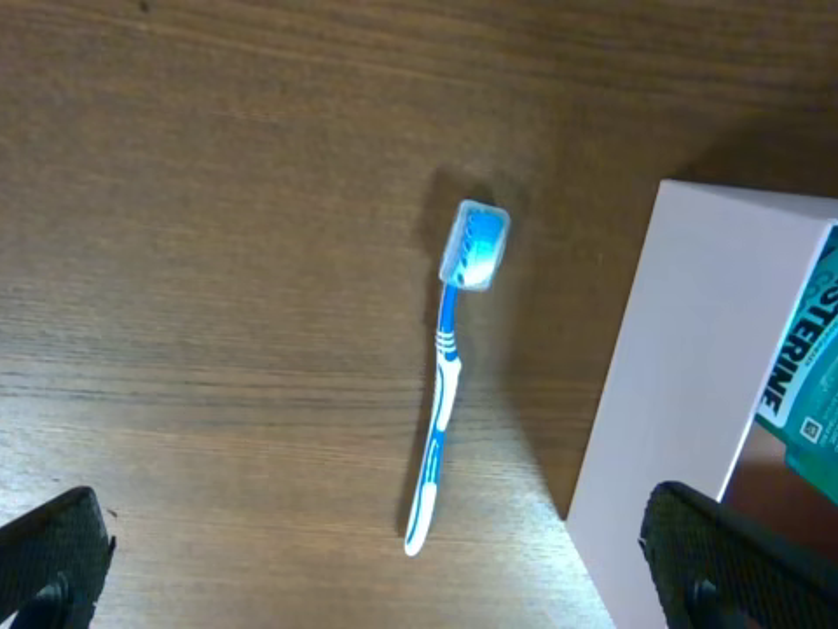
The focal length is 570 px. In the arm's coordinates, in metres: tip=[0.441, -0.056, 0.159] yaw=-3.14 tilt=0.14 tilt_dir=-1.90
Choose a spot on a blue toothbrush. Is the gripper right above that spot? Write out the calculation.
Blue toothbrush: at (479, 229)
Going straight down, the gripper lands at: (364, 269)
Gap right in the picture ≈ 0.047 m
Gap up in the picture ≈ 0.021 m
Picture right, in the arm's axes = (cos(yaw), sin(yaw)) = (cos(-3.14), sin(-3.14)) = (-1.000, -0.002)
Picture up, in the arm's axes = (-sin(yaw), cos(yaw)) = (0.002, -1.000)
Move = gap right × picture right + gap up × picture up = 0.047 × (-1.000, -0.002) + 0.021 × (0.002, -1.000) = (-0.047, -0.021) m
Target = tip + move = (0.441, -0.056) + (-0.047, -0.021) = (0.394, -0.077) m
Length of the move = √((-0.047)² + (-0.021)²) = 0.051 m
Lined up (within 0.02 m)? 0.051 ≥ 0.02, so no
